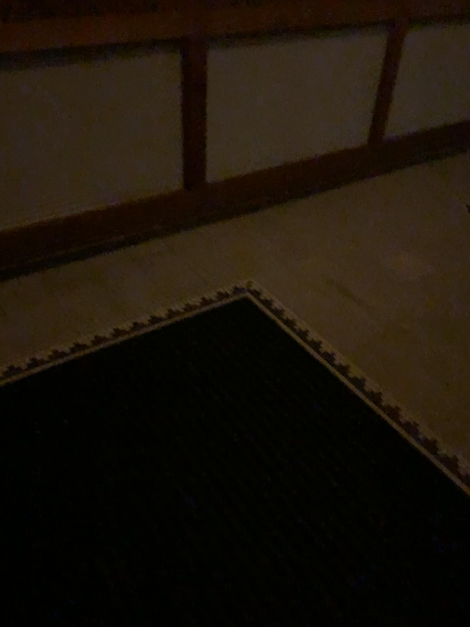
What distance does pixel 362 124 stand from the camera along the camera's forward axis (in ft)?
10.1

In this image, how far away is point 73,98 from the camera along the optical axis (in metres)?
2.07

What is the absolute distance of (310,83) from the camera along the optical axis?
272cm

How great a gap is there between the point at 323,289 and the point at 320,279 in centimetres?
8

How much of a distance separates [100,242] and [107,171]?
0.33 meters

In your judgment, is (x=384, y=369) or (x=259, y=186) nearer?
(x=384, y=369)

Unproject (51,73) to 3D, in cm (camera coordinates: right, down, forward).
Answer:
(-69, -88, 198)

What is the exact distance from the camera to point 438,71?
3.28 metres

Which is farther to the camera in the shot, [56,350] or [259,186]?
[259,186]

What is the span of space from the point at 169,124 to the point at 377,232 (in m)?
1.18

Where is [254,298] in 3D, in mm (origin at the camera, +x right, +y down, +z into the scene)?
(87, -34, 2207)

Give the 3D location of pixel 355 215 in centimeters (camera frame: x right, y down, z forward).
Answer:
(66, -50, 286)

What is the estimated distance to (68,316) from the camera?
2.06 metres

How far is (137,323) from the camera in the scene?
204cm

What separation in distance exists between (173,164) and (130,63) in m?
0.50

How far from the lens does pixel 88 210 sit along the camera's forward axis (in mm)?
2361

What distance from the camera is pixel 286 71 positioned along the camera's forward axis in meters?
2.59

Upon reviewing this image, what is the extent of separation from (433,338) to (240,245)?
100 centimetres

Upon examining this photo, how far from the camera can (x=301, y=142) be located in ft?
9.54

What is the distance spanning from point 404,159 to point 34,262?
2.39 meters
